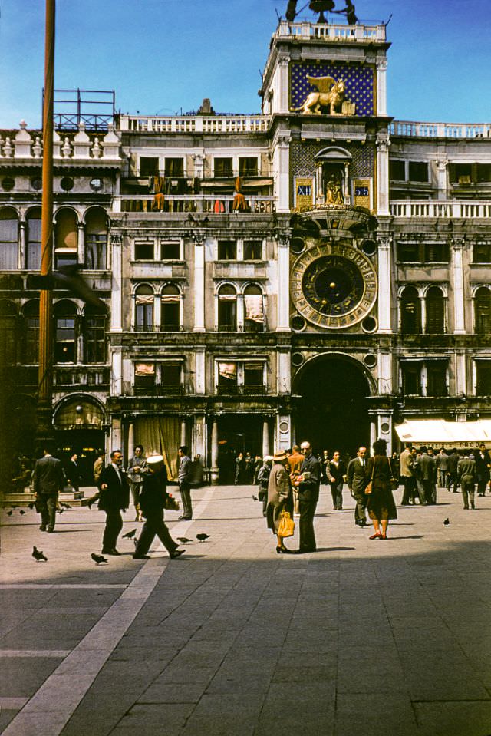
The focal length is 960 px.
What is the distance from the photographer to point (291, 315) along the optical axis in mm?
18625

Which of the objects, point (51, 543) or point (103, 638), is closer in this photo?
point (103, 638)

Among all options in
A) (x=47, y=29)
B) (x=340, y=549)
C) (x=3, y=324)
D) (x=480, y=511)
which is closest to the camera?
(x=3, y=324)

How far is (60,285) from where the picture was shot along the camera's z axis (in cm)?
493

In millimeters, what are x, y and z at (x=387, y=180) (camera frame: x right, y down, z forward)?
(5147, -6770, 34688)

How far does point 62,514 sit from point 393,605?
1202 centimetres

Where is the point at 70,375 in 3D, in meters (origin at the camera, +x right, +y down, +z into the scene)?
(-3.62, 0.16, 19.81)

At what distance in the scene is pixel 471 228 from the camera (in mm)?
21078

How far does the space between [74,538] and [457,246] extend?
870cm

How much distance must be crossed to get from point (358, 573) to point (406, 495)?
12374mm

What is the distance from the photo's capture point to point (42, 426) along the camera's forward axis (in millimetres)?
9023

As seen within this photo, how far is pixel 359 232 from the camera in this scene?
25.0m

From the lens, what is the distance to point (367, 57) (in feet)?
32.7

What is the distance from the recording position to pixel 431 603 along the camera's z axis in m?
9.38

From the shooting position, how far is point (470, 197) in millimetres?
41625

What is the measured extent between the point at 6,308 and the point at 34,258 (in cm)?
592

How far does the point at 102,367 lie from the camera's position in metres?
20.5

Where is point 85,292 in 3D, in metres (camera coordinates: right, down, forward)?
(-0.81, -0.38, 4.87)

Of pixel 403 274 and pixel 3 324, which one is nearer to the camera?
pixel 3 324

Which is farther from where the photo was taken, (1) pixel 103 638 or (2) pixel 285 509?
(2) pixel 285 509

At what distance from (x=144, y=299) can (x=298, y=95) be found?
6.66 meters

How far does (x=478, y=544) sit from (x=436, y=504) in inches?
381

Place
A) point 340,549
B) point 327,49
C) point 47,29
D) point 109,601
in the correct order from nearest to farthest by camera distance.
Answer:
1. point 47,29
2. point 109,601
3. point 327,49
4. point 340,549
